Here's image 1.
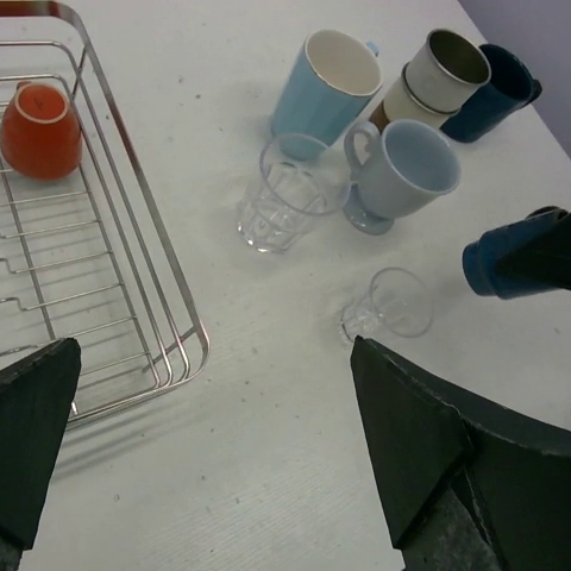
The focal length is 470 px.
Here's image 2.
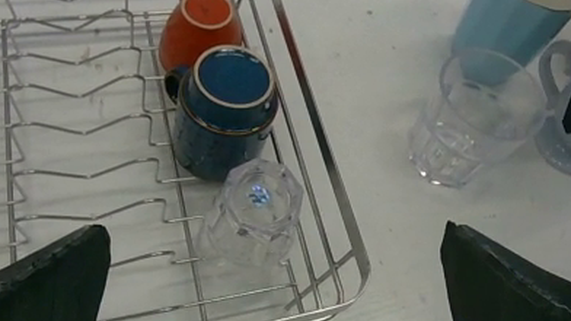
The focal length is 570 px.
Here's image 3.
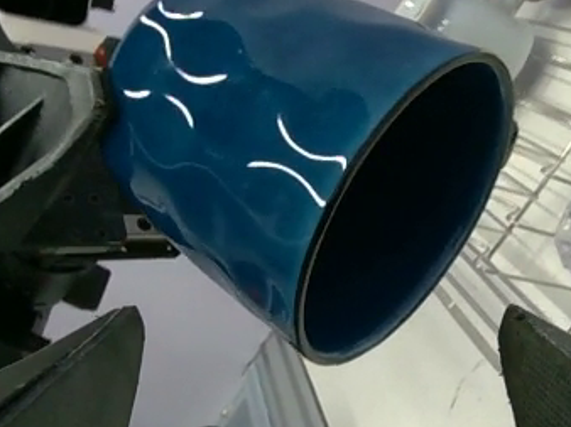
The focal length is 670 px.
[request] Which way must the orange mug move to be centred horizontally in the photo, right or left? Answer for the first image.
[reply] right
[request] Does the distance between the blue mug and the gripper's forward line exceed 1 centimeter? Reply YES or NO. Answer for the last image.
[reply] YES
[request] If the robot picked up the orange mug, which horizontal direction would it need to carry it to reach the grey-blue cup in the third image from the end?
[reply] right
